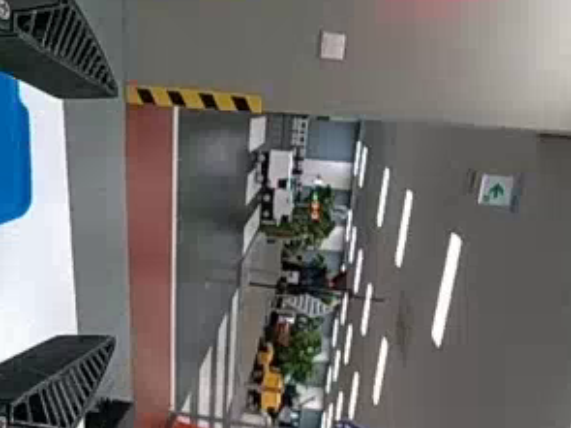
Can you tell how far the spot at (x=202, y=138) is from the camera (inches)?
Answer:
167.5 inches.
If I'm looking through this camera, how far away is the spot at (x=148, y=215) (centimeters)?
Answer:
306.3 centimeters.
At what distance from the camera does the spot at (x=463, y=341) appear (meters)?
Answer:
4.093 meters.
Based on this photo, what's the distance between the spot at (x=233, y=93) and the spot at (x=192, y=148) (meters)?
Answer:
1.687 meters.
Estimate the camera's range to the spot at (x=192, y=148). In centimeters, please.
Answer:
392.7 centimeters.
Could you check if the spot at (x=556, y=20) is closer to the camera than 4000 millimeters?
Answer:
Yes.
